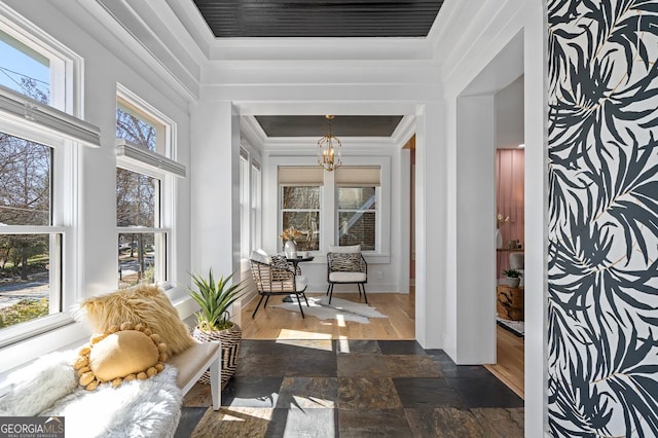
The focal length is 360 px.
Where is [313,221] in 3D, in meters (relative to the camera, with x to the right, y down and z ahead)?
(-0.29, 0.05, 6.50)

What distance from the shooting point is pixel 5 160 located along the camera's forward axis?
160 centimetres

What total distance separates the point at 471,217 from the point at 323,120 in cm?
269

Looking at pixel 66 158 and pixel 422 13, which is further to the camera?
pixel 422 13

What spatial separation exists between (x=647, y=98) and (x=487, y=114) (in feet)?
6.53

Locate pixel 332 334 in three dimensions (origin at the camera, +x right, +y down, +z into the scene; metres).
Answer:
(0.04, 1.26, 3.95)

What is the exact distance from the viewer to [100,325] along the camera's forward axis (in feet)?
6.15

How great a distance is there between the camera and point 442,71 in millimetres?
3422

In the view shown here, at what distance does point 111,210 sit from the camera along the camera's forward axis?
2.23 metres

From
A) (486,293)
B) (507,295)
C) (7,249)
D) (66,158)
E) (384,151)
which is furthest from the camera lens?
(384,151)

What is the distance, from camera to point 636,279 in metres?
1.30

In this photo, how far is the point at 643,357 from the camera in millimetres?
1274

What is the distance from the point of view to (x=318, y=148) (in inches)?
247

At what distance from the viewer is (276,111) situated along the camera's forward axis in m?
3.68

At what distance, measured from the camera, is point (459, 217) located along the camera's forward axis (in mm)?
3166

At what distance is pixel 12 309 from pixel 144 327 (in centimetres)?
57

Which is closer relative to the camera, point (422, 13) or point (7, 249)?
point (7, 249)

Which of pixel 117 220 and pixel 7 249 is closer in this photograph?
pixel 7 249

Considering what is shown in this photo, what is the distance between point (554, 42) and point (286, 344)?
3.19 meters

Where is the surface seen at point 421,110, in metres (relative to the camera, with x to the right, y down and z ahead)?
(0.92, -1.08, 3.60)

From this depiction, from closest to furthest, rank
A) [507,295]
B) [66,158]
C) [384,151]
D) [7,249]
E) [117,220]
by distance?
1. [7,249]
2. [66,158]
3. [117,220]
4. [507,295]
5. [384,151]

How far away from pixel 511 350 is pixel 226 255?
2862 millimetres

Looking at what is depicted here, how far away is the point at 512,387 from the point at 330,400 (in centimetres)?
136
